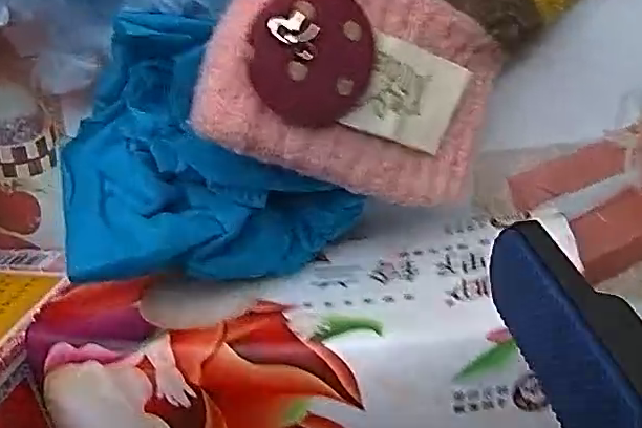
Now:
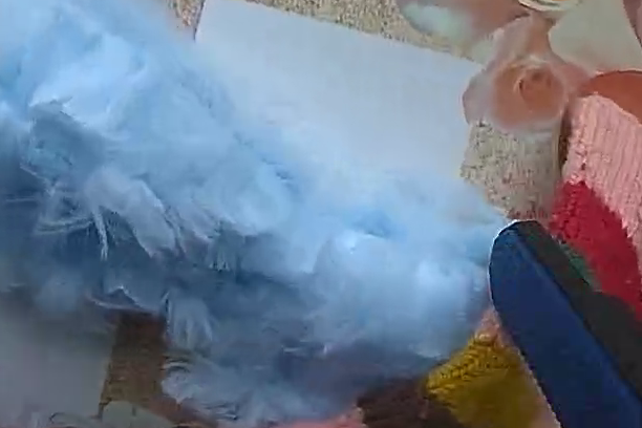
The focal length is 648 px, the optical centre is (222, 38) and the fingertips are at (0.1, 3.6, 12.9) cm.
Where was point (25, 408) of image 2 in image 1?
[621, 102]
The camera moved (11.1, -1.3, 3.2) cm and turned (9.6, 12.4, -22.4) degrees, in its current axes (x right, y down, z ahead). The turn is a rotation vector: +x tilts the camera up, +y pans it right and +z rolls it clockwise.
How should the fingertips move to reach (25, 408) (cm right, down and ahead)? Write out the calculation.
Match in image 1: (621, 102)
Lens distortion: too large to triangulate
Depth by eye ≈ 14.4 cm
Right of the camera ≈ -5.2 cm
Down from the camera ≈ 9.7 cm
Offset = (right, down, depth) − fingertips = (-5.2, 9.7, 14.4) − (0.1, 3.6, 12.9) = (-5.3, 6.1, 1.5) cm
Would the fingertips close on that exact spot? no
